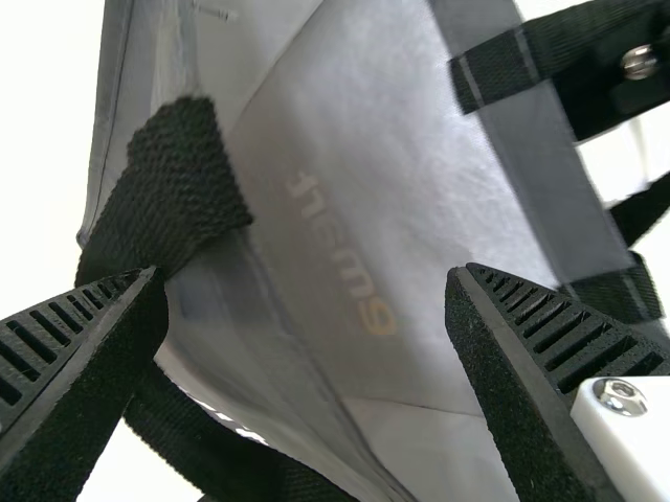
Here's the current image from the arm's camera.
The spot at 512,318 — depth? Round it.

9 cm

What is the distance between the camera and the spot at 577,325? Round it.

8 cm

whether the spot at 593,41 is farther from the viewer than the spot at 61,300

Yes

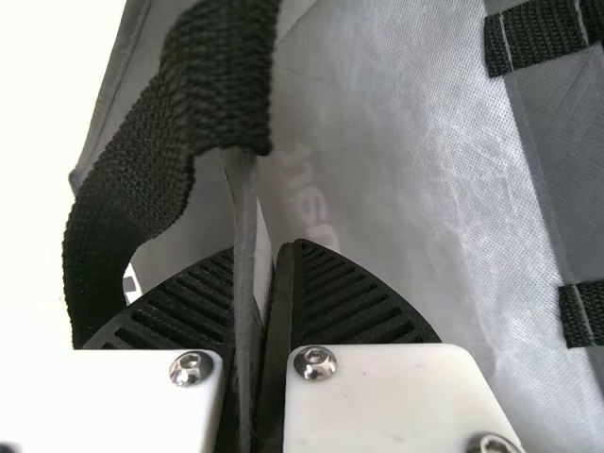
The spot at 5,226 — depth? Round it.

36 cm

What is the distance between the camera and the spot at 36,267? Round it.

37 cm

